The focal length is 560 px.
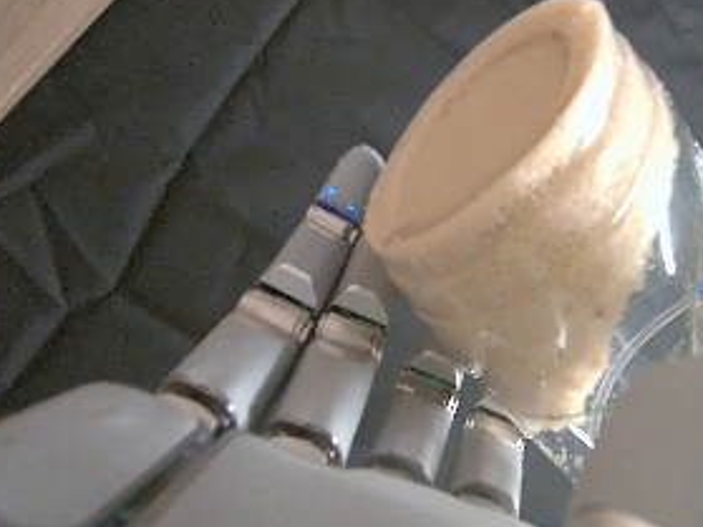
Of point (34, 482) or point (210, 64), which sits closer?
point (34, 482)

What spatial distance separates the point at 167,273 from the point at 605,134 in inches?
16.05

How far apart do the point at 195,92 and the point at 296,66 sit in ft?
0.253

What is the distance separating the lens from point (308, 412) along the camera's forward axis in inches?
4.02

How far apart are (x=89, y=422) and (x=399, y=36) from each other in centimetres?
46.4

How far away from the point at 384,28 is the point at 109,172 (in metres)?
0.234

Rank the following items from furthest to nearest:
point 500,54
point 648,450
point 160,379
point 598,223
point 160,379
point 500,54
point 598,223
point 648,450

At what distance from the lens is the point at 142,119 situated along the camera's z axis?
45.9 cm

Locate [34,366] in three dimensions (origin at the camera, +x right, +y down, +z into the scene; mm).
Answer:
(-216, 71, 439)

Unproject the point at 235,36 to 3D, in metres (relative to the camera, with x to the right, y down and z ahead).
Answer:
(-0.080, -0.155, 0.472)

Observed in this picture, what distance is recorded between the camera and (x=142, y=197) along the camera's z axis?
45.6 cm

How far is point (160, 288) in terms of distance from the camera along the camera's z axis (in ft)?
1.488

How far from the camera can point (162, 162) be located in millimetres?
459

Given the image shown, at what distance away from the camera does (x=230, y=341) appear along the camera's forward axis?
0.346 feet

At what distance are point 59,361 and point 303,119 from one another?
0.242m

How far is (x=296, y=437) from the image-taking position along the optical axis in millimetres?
101

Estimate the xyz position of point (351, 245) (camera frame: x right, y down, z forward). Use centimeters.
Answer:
(0.1, -0.3, 12.9)

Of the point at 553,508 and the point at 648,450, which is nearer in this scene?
the point at 648,450

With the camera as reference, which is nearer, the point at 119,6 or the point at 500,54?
the point at 500,54

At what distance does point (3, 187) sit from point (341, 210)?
38.5 cm

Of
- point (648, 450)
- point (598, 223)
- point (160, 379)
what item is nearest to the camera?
point (648, 450)

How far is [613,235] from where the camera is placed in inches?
3.47

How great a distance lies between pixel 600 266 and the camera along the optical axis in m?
0.090
